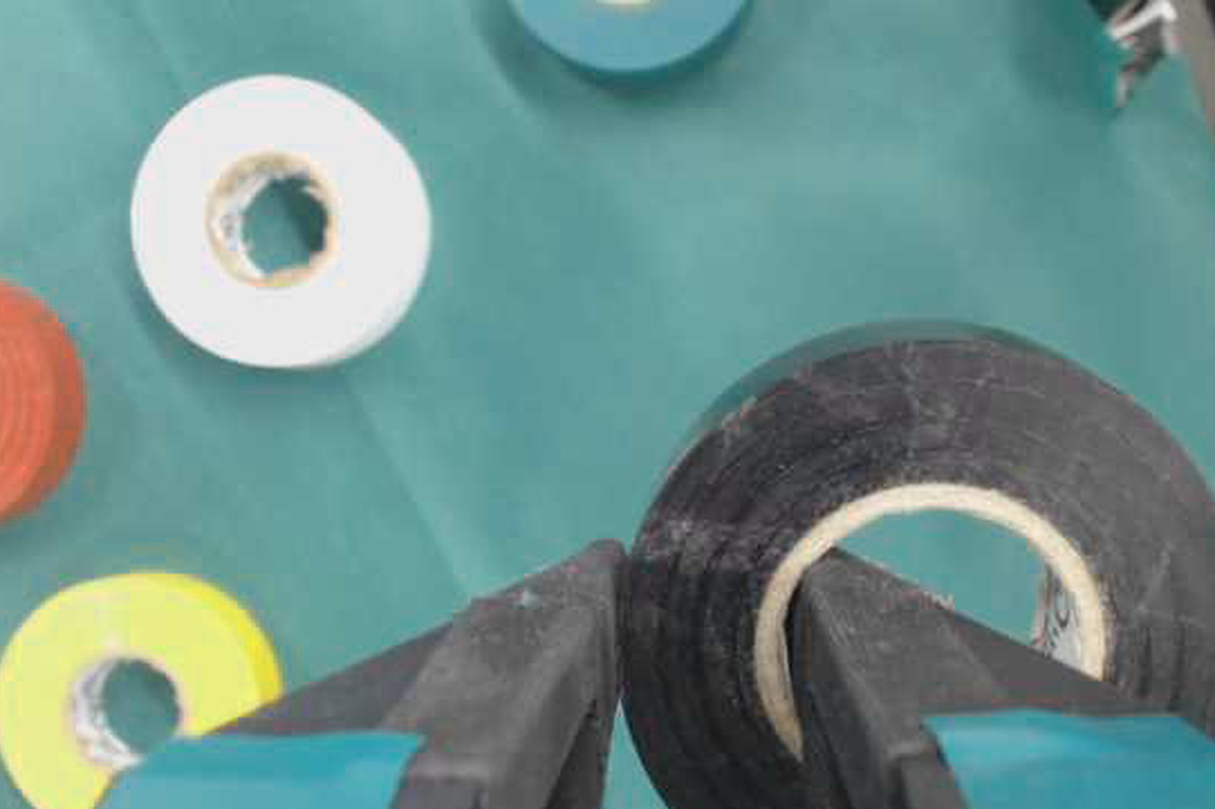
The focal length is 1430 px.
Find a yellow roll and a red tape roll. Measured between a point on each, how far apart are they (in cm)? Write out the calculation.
Yellow roll: pixel (169, 621), depth ≈ 39.0 cm
Red tape roll: pixel (34, 368), depth ≈ 38.7 cm
Offset in the image plane ≈ 7.8 cm
Depth offset = 39.0 - 38.7 = 0.3 cm
Straight-line distance = sqrt(offset in the image plane^2 + depth offset^2) = sqrt(7.8^2 + 0.3^2) = 7.8 cm
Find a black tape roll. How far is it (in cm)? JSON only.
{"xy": [886, 413], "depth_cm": 13.8}
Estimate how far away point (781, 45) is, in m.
0.390
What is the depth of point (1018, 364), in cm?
13.6
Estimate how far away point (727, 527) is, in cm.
14.3
